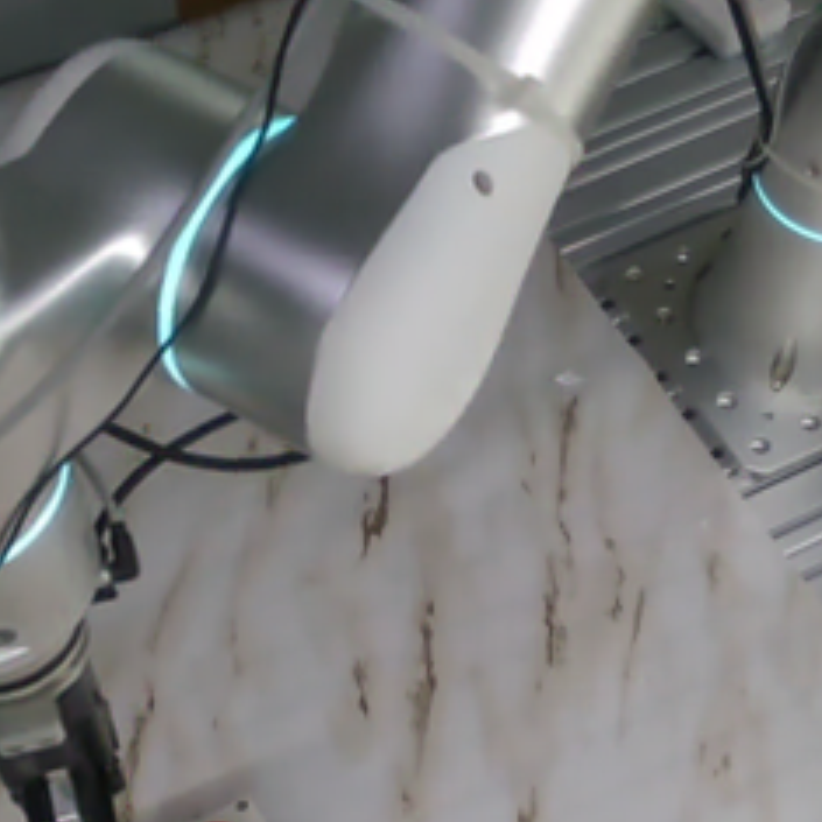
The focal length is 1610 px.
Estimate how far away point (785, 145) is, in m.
1.056
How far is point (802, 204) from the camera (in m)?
1.077
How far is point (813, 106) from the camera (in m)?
1.017
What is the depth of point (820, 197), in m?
1.064
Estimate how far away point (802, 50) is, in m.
1.021
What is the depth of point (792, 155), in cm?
105.5
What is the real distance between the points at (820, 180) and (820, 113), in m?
0.050
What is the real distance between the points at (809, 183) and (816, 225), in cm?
3.5
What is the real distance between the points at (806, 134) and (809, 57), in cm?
4.8
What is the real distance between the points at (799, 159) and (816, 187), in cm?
2.2
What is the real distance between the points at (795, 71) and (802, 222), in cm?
10.5
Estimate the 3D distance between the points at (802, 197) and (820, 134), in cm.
5.5
